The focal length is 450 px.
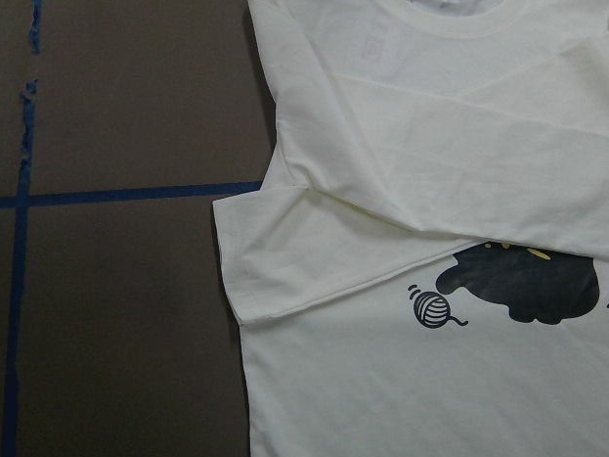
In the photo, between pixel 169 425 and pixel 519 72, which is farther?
pixel 519 72

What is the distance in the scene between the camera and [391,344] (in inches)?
14.59

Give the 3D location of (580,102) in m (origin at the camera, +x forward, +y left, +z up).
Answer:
(0.461, -0.280, 0.128)

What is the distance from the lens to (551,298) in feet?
1.302

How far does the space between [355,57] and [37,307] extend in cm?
36.0

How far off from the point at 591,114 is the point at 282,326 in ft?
1.226

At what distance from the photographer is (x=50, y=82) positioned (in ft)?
1.343

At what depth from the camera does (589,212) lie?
422 millimetres

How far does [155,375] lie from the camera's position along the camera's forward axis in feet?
1.145

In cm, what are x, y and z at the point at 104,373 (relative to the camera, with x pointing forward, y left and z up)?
(34.6, 15.3, -11.0)

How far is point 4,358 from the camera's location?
1.121 ft

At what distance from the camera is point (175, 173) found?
397mm

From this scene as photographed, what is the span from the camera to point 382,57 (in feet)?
1.487

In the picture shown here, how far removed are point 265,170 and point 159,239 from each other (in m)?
0.109

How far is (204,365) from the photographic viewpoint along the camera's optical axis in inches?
13.98

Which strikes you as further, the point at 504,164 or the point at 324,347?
the point at 504,164

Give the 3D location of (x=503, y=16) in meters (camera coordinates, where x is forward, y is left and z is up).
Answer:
(0.487, -0.213, 0.227)

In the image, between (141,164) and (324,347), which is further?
(141,164)

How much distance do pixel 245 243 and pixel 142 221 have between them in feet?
0.290

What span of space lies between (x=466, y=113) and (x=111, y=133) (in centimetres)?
33.1

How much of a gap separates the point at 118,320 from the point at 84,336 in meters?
0.027

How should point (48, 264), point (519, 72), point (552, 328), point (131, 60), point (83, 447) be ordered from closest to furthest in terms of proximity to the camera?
point (83, 447) → point (48, 264) → point (552, 328) → point (131, 60) → point (519, 72)

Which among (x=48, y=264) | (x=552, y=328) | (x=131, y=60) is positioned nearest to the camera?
(x=48, y=264)
